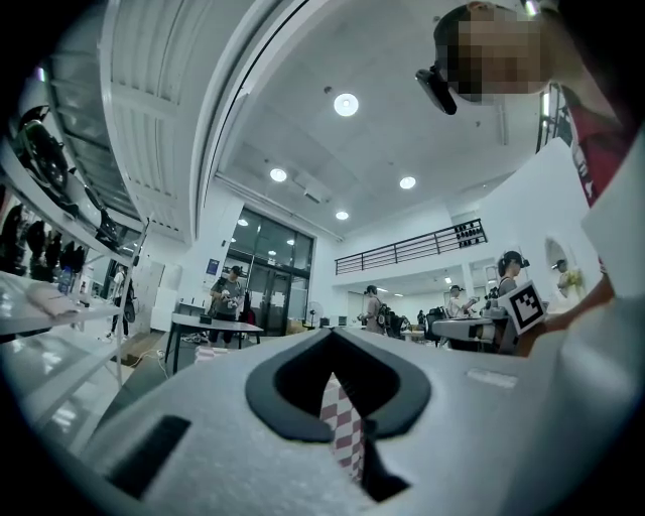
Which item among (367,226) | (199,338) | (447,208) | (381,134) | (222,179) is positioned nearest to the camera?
(199,338)

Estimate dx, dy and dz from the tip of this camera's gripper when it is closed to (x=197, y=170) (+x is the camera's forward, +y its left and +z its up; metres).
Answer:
(1.413, 1.752, 1.187)

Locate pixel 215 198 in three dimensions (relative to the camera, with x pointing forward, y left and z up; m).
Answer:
(4.266, 3.740, 1.911)

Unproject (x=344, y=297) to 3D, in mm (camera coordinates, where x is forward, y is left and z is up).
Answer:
(7340, -862, -2129)

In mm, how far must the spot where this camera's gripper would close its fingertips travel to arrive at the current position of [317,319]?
5951

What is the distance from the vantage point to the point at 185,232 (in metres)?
2.81

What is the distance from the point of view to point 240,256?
187.50 inches

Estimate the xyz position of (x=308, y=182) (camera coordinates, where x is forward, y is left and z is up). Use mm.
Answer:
(4977, 620, 2505)

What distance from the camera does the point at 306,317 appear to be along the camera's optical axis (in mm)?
5832

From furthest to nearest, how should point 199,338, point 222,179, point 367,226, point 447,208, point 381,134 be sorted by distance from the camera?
1. point 367,226
2. point 447,208
3. point 222,179
4. point 381,134
5. point 199,338

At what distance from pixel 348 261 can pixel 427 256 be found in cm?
341.9

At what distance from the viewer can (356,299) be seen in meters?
7.91

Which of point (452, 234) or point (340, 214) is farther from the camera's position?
point (340, 214)

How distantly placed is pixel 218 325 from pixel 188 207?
6.400 feet

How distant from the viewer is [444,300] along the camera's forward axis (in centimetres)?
671.2

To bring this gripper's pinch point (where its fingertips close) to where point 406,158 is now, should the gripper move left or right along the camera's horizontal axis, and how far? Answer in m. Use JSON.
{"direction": "right", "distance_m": 2.572}

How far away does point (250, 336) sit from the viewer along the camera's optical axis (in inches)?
164.62

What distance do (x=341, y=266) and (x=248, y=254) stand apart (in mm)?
4087

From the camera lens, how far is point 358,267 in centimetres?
645.5

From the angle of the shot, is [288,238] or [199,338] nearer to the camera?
[199,338]

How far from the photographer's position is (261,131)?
3.65m

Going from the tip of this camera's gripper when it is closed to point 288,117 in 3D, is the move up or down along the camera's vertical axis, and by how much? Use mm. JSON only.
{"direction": "up", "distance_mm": 3880}

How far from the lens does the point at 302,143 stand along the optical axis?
4.09 meters

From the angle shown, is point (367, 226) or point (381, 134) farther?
point (367, 226)

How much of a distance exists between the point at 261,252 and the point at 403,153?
5942mm

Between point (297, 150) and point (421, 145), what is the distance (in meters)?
3.90

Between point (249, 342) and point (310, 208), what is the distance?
5.58 meters
